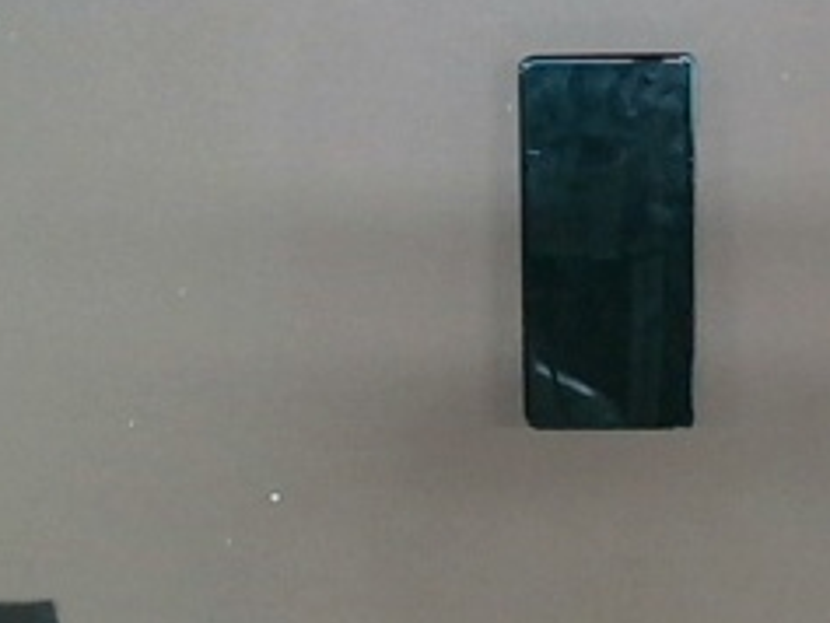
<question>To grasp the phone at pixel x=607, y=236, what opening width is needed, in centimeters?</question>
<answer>7.1 centimeters</answer>
